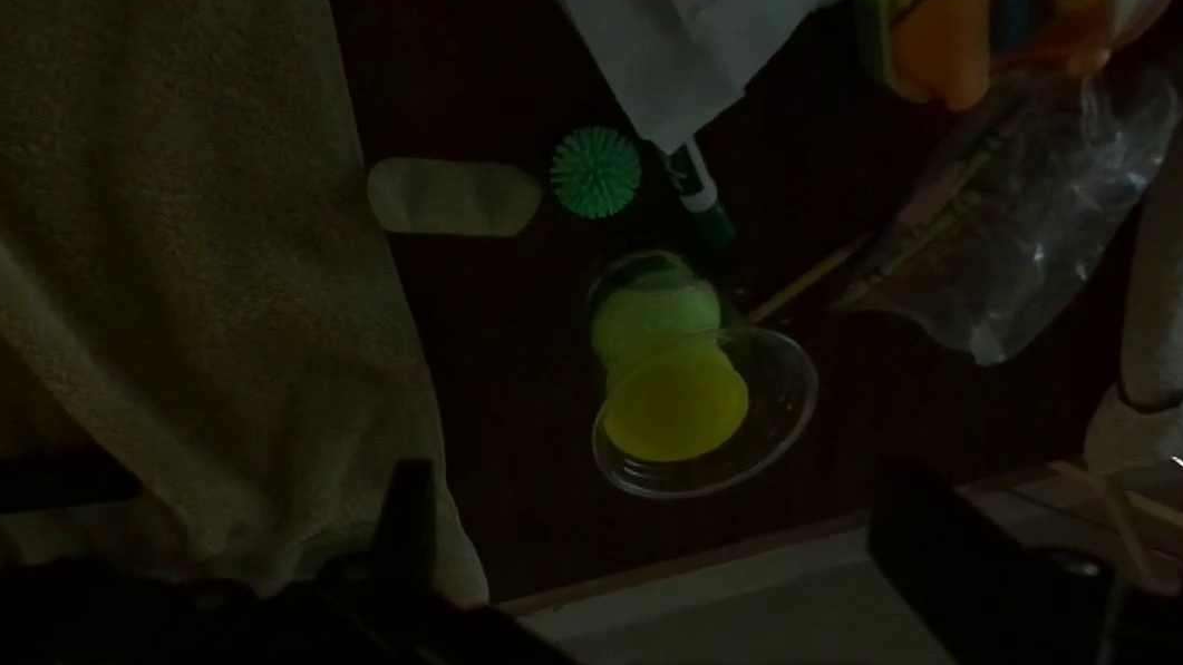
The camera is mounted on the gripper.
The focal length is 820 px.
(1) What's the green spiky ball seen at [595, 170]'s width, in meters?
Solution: Approx. 0.038 m.
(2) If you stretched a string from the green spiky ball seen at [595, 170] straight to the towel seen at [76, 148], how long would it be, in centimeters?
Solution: Approx. 20.3 cm.
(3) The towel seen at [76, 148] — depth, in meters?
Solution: Approx. 0.310 m.
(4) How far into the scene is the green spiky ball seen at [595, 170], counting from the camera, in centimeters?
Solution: Approx. 34.4 cm.
